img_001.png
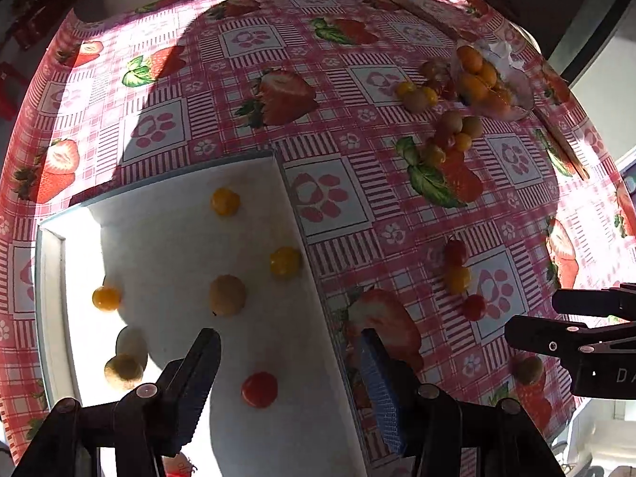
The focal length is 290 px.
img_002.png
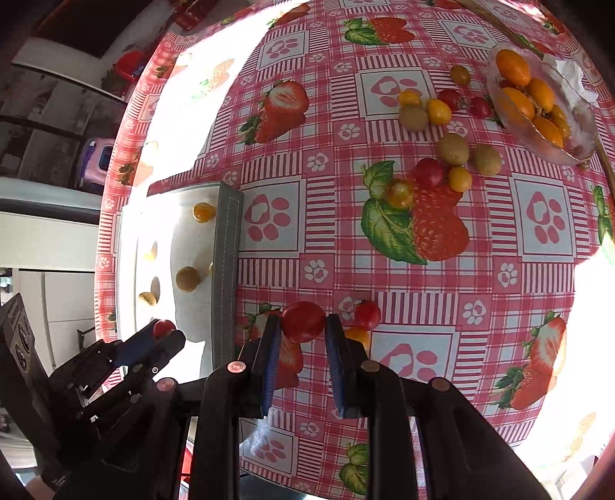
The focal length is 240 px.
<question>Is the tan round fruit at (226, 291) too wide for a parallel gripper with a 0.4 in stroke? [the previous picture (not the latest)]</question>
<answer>Yes</answer>
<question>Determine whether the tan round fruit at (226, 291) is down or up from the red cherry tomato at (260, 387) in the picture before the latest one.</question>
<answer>Up</answer>
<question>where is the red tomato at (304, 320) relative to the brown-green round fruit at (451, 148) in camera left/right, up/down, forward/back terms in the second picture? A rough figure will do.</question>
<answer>Left 4 in, down 4 in, back 1 in</answer>
